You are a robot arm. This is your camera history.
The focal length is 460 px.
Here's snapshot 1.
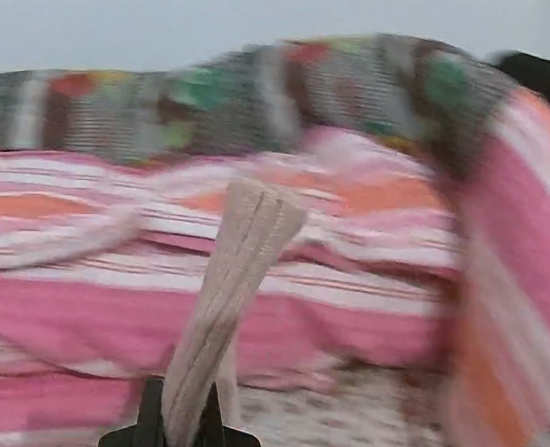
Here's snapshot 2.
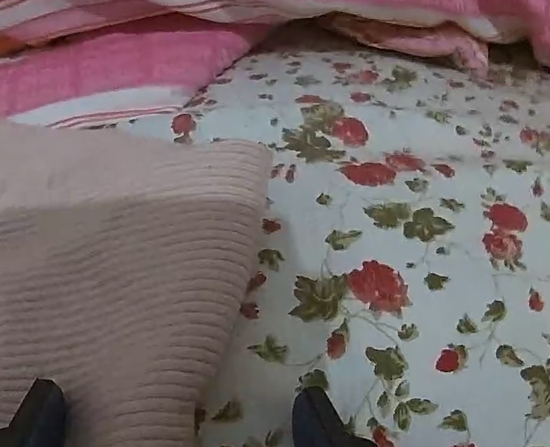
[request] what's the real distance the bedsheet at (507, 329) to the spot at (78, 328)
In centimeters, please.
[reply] 13.2
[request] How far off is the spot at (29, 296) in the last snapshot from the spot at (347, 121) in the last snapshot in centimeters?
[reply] 16.8
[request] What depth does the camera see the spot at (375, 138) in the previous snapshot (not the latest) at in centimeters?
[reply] 44.3
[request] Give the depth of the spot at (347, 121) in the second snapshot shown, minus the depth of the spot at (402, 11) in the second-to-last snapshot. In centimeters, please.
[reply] -37.6
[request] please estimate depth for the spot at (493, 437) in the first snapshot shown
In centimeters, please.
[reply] 31.5
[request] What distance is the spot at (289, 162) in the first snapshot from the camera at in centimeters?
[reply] 43.5
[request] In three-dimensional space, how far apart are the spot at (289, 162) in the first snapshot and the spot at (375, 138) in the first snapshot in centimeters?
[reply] 9.0
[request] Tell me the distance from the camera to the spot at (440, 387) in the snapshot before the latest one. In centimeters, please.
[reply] 43.4
